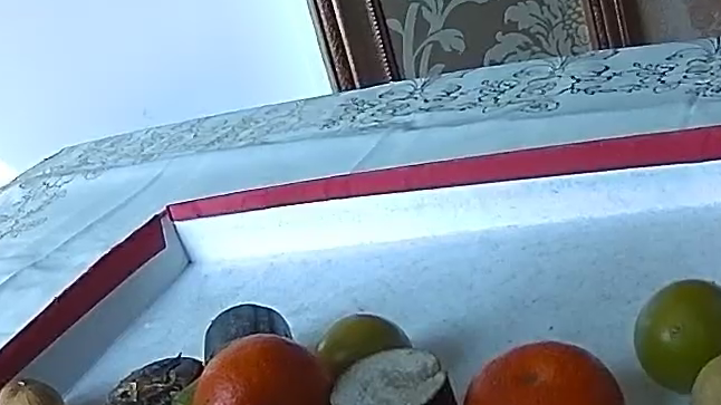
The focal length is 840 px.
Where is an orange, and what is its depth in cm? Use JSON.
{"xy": [542, 398], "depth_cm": 21.2}
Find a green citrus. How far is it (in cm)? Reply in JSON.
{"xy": [686, 334], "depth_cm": 22.7}
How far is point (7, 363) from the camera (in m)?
0.315
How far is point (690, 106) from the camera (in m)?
0.479
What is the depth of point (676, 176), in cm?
34.8
